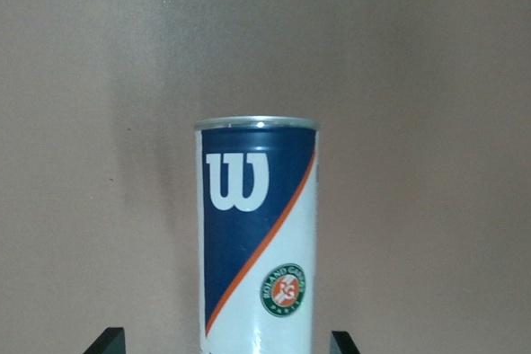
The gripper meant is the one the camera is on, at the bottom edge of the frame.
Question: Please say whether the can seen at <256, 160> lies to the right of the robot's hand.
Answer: Yes

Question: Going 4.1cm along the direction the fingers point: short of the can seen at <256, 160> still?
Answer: No

